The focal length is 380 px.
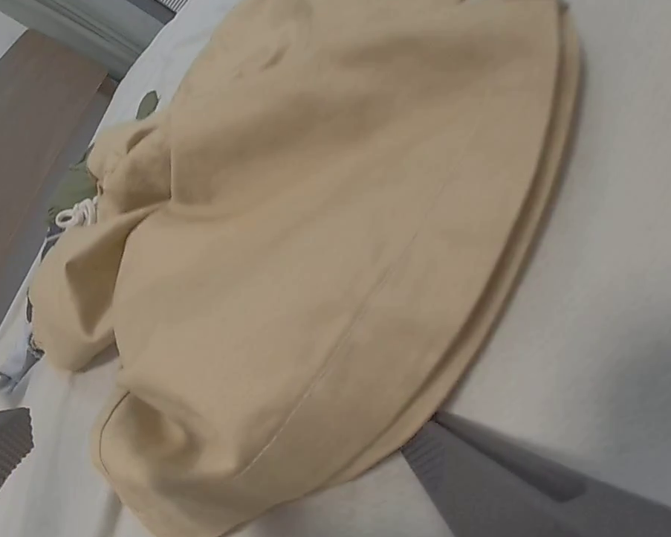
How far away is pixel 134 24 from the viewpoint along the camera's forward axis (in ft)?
3.76

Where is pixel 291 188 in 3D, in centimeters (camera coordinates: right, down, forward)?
(-1.5, -2.9, 14.0)

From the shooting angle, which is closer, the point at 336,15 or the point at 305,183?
the point at 305,183

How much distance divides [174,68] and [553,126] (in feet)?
1.81

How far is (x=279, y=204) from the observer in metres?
0.14

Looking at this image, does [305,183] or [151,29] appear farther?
[151,29]

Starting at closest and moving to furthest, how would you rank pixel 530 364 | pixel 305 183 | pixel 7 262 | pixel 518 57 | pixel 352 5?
pixel 530 364 < pixel 518 57 < pixel 305 183 < pixel 352 5 < pixel 7 262

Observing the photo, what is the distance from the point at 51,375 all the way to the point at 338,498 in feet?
1.21

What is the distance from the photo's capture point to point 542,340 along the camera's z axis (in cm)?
8.3

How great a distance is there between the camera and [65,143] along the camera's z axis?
1.05 metres

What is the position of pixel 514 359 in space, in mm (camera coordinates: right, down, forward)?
(40, 20, 87)

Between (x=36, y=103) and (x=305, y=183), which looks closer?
(x=305, y=183)

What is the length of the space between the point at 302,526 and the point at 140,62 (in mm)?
1396

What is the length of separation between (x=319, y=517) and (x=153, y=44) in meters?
1.44

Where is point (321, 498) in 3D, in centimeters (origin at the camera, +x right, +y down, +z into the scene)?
(-0.1, 6.1, 9.9)

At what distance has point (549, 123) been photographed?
97mm

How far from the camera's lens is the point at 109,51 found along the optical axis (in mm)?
1205

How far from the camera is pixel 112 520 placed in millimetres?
153

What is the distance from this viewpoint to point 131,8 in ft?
3.58

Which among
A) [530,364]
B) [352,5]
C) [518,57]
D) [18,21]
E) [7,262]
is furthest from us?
[18,21]

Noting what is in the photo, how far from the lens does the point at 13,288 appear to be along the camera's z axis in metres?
0.86

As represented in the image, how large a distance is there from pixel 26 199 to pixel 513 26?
1.29 meters

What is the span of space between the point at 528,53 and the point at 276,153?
0.09 meters
